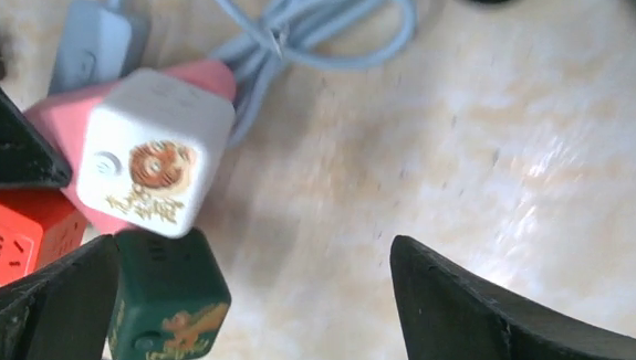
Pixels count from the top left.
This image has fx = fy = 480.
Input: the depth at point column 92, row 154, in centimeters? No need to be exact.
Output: 20 cm
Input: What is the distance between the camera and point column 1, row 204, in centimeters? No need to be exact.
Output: 26 cm
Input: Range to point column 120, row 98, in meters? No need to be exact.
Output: 0.20 m
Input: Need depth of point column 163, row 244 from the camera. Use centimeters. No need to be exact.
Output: 26 cm
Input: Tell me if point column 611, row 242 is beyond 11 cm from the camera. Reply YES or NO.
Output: YES
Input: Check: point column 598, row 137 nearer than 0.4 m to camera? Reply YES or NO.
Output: YES
